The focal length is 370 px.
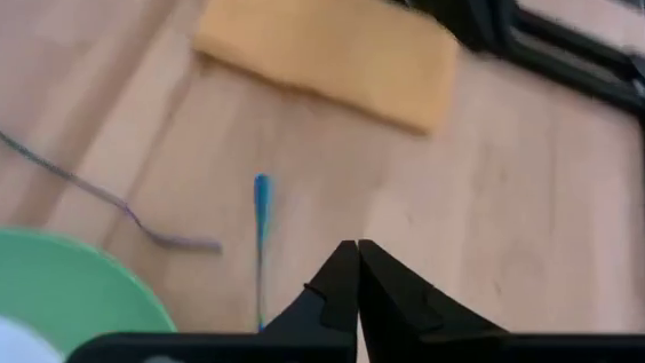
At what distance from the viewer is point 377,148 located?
35.3cm

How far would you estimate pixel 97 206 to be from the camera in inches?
10.97

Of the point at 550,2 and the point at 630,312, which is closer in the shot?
the point at 630,312

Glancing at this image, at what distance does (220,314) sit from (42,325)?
113 mm

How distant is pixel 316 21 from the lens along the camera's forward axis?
1.168 feet

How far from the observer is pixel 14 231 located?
225mm

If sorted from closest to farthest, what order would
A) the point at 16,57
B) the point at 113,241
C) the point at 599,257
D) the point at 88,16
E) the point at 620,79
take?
1. the point at 113,241
2. the point at 16,57
3. the point at 88,16
4. the point at 599,257
5. the point at 620,79

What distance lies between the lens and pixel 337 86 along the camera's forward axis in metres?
0.347

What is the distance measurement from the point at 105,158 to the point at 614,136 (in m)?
0.533

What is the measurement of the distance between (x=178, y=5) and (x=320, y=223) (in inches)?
9.82

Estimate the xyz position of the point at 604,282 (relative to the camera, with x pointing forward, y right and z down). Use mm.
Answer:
(361, 277, 99)

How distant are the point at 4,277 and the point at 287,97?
9.90 inches

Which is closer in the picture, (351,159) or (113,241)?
(113,241)

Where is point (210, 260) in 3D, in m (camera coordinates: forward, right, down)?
(0.284, -0.086, 0.061)

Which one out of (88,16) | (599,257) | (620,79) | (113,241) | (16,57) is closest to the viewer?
(113,241)

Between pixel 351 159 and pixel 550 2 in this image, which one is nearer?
pixel 351 159

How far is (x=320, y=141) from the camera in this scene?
341 mm

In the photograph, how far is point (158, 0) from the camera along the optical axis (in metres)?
0.353

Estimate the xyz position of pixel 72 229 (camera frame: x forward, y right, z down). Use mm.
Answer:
(269, -185, 36)

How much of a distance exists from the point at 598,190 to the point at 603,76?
14.3 centimetres

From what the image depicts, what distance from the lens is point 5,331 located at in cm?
23.1

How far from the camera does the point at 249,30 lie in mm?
338

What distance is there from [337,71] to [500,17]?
0.619 feet
